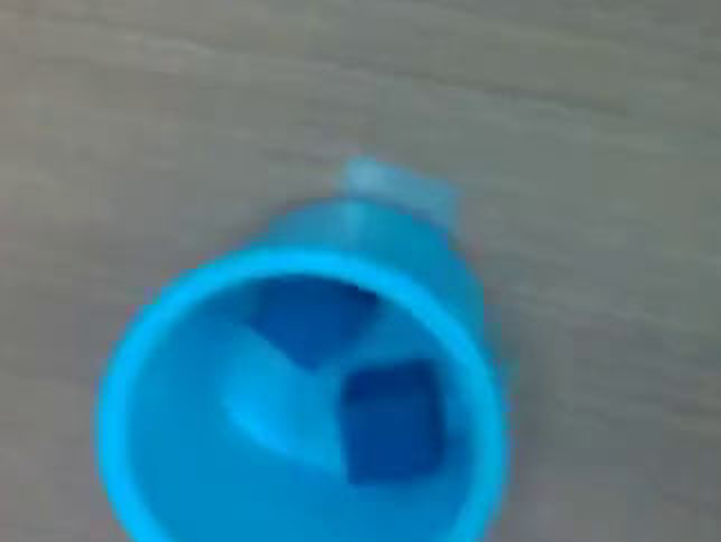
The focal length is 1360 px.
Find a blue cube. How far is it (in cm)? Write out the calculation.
Position in the image: (390, 406)
Edges: (384, 366), (400, 479)
Span in pixels = sqrt((400 - 384)^2 + (479 - 366)^2) = 114 px
Real span: about 3.1 cm
Depth = focal length * real span / span in pixels = 1360 * 3.1 / 114 = 37.0 cm
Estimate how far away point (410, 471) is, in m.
0.376
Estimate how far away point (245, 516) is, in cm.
37.4
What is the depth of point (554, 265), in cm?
39.2
